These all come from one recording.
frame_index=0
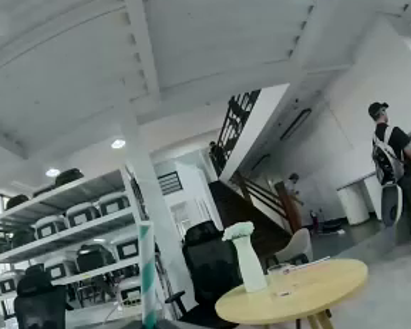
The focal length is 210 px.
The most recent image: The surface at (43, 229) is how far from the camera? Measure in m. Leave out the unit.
1.68
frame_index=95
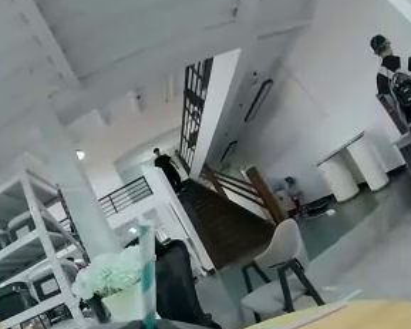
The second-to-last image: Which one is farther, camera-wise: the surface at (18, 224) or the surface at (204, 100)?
surface at (204, 100)
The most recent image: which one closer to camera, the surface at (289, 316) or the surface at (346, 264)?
surface at (289, 316)
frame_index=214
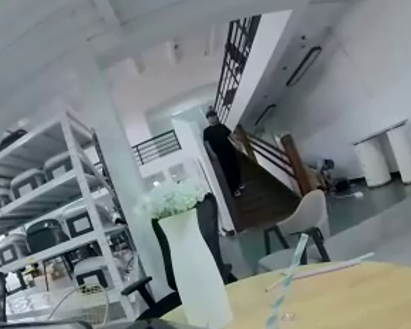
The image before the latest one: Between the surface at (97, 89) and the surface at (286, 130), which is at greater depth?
surface at (286, 130)
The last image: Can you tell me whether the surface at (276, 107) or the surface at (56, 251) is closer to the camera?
surface at (56, 251)
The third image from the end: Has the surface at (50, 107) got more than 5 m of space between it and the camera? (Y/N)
N
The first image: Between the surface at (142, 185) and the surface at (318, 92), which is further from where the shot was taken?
surface at (318, 92)
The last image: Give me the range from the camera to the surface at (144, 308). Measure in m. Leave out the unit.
1.21
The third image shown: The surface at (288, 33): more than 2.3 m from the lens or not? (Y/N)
Y
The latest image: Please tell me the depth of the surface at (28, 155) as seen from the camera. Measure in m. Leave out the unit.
1.43
